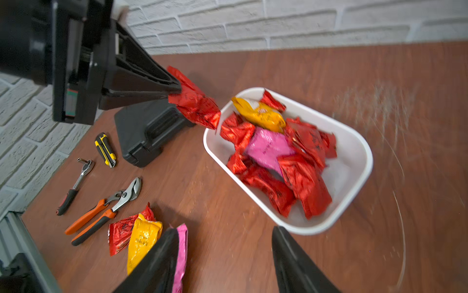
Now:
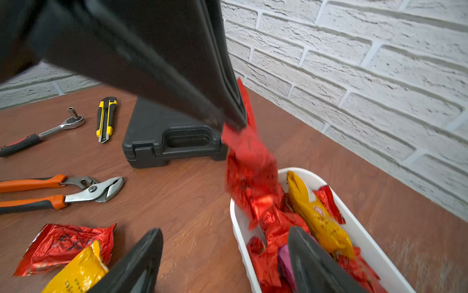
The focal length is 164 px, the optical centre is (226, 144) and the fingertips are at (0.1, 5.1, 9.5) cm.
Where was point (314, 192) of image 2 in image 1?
[259, 101]
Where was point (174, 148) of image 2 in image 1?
[158, 136]
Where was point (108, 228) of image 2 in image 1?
[146, 208]
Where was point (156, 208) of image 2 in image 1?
[169, 180]
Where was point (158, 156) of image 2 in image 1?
[151, 149]
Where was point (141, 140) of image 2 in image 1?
[132, 146]
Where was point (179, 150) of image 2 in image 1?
[162, 135]
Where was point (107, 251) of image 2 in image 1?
[151, 218]
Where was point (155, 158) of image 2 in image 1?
[150, 151]
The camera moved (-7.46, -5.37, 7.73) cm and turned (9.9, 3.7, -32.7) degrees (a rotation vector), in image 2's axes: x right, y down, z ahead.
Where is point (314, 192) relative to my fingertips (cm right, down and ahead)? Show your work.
Match in image 1: (259, 101)
Lens distortion: small
Without the rotation = (259, 101) rotated by (-9.9, -3.7, 32.7) degrees = (258, 150)
Disparity in x = 258 - 314 = -56 px
Pixels from centre = 258 - 226 = 32 px
Depth = (focal length · move right - pixels from centre · move ahead) / disparity = (164 · (-7.46) - 32 · 7.73) / (-56) = (-1223.44 - 247.36) / (-56) = -1470.8 / (-56) = 26.3 cm
Right of the camera ≈ 14.3 cm
Down from the camera ≈ 7.3 cm
Offset = (right, down, depth) - fingertips = (14.3, 7.3, 26.3) - (0.1, 5.1, 9.5) = (14.2, 2.2, 16.8) cm
Between the fingers? no
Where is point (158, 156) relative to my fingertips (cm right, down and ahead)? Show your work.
Match in image 1: (151, 149)
Lens distortion: small
Without the rotation = (151, 149) rotated by (-9.9, -3.7, 32.7) degrees = (140, 131)
Disparity in y = 131 - 156 = -25 px
Pixels from centre = 131 - 144 = -13 px
Depth = (focal length · move down - pixels from centre · move ahead) / disparity = (164 · (-5.37) - (-13) · 7.73) / (-25) = (-880.68 - (-100.49)) / (-25) = -780.19 / (-25) = 31.2 cm
Right of the camera ≈ -12.8 cm
Down from the camera ≈ 2.2 cm
Offset = (right, down, depth) - fingertips = (-12.8, 2.2, 31.2) - (0.1, 5.1, 9.5) = (-12.9, -2.9, 21.7) cm
Between the fingers? no
